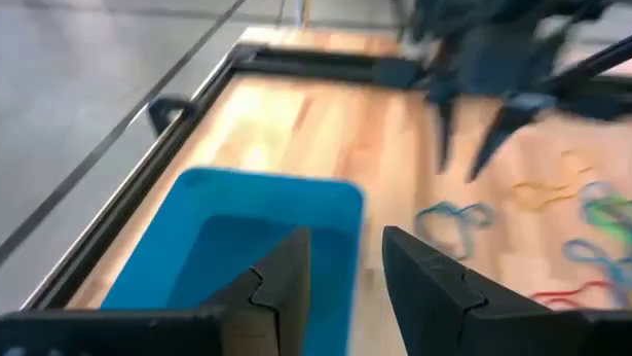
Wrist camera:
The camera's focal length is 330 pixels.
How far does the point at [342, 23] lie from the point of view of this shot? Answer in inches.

106.2 inches

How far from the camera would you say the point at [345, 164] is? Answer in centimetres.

43.1 centimetres

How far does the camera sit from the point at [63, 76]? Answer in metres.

2.298 metres

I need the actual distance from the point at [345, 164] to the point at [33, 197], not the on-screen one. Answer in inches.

70.7 inches

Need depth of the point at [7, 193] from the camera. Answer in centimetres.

158.9 centimetres

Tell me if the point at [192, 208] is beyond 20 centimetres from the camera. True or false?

true

